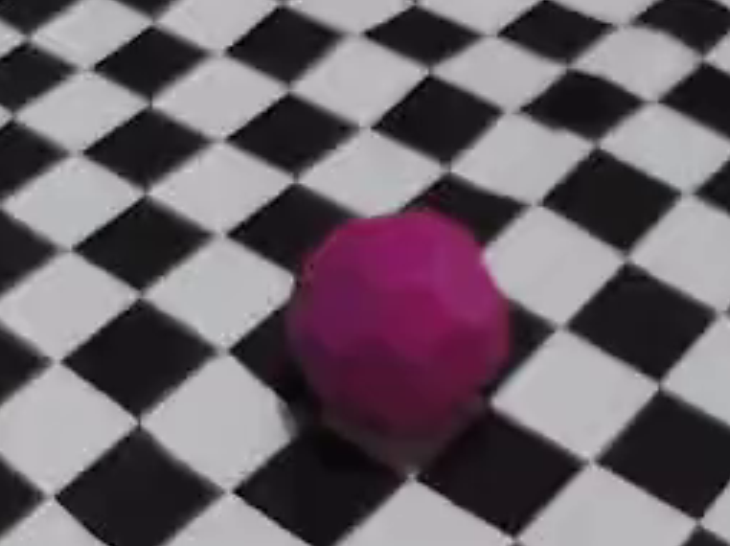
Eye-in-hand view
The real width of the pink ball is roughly 3.2 centimetres.
